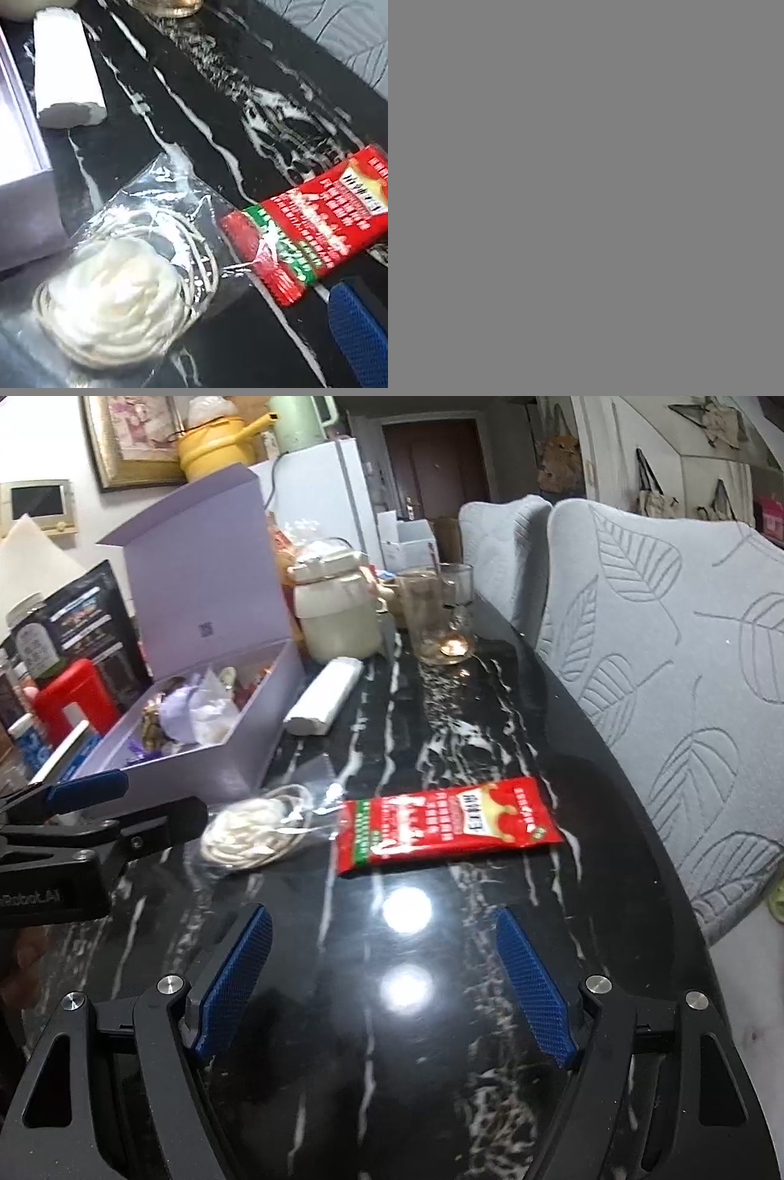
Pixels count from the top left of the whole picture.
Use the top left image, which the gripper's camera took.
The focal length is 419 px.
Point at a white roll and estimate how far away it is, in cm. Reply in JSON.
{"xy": [65, 70], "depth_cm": 27.7}
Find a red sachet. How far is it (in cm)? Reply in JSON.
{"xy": [325, 219], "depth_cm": 21.6}
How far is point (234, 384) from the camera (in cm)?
16.3
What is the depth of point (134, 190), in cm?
23.5
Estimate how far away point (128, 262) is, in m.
0.19
